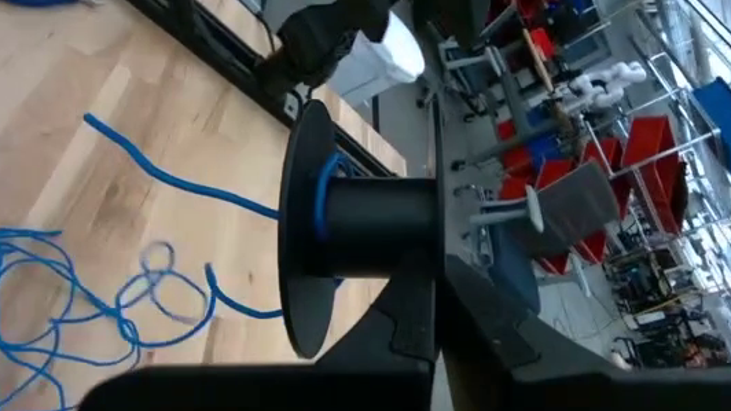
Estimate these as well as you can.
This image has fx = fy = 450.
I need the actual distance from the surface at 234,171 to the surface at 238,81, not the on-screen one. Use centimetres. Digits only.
14.3

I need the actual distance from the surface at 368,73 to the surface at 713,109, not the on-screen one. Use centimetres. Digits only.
226.3

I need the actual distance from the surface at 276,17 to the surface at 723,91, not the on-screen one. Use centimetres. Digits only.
270.2

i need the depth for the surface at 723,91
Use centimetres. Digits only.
259.6

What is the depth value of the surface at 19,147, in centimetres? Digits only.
38.0

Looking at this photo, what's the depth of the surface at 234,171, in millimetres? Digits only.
565

